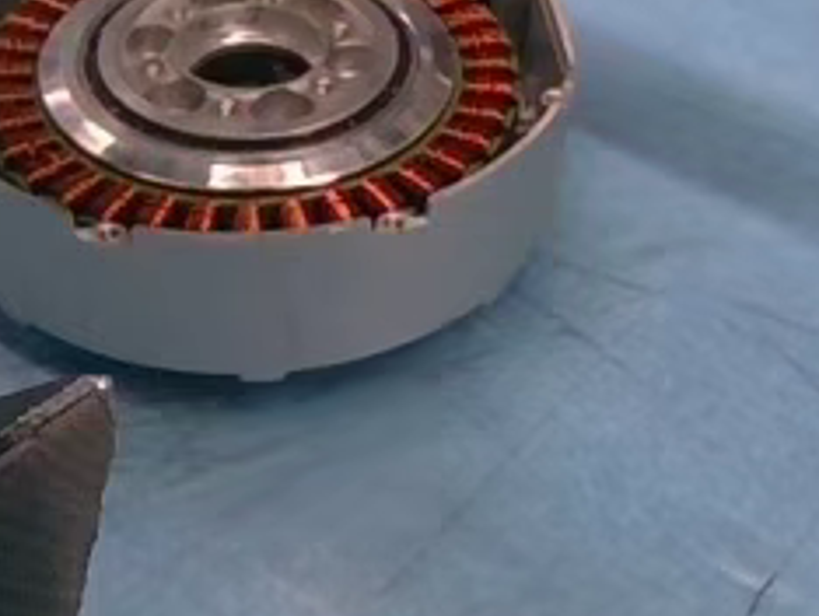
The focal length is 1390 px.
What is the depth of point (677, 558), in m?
0.184
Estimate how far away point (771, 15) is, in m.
0.278
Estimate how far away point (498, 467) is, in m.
0.193
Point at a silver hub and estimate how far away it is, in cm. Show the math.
Location: (218, 71)
Endpoints: (40, 73), (460, 73)
Size in the image = 460 − 40 = 420 px
True size ≈ 6.3 cm
Distance = focal length × true size ÷ size in the image = 1390 × 6.3 ÷ 420 = 20.9 cm
